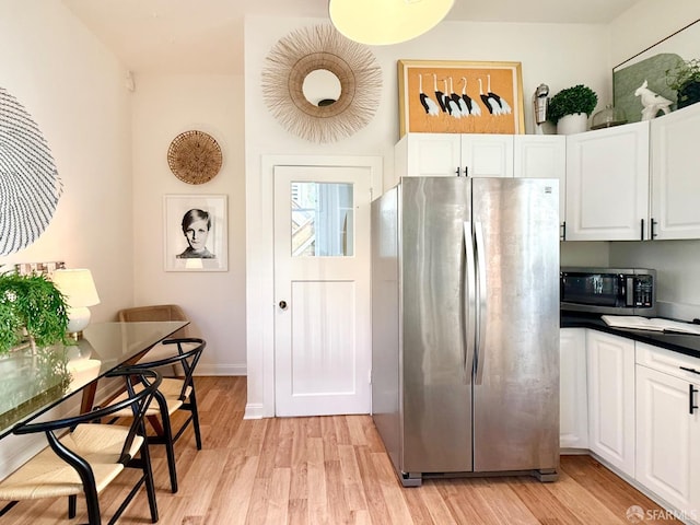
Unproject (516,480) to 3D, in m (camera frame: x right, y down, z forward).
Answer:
(0.96, 1.26, 2.21)

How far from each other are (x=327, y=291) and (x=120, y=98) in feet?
8.92

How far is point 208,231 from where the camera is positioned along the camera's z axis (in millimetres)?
3969

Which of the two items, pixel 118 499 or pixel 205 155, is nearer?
pixel 118 499

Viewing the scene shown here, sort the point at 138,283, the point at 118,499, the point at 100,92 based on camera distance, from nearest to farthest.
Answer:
1. the point at 118,499
2. the point at 100,92
3. the point at 138,283

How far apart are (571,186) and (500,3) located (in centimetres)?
145

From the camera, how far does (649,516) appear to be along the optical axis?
6.16 ft

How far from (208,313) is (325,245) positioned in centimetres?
173

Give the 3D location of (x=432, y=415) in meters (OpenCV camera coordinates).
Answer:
(0.46, 0.85, 2.13)

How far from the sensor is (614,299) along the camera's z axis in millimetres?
2465

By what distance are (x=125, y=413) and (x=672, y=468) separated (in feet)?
9.04

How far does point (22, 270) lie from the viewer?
7.54ft

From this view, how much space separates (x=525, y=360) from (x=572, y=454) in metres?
0.85

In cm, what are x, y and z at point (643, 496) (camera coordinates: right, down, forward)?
(156, 124, 203)

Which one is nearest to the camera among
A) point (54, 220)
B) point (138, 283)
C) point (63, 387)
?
point (63, 387)

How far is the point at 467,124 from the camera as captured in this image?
2.88 metres

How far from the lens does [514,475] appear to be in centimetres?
222

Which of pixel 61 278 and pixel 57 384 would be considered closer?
pixel 57 384

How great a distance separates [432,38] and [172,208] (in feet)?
9.51

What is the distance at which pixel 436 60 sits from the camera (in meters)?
2.97

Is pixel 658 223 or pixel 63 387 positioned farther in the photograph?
pixel 658 223

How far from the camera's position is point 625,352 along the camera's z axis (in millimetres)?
2088

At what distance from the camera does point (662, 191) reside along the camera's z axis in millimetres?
2262
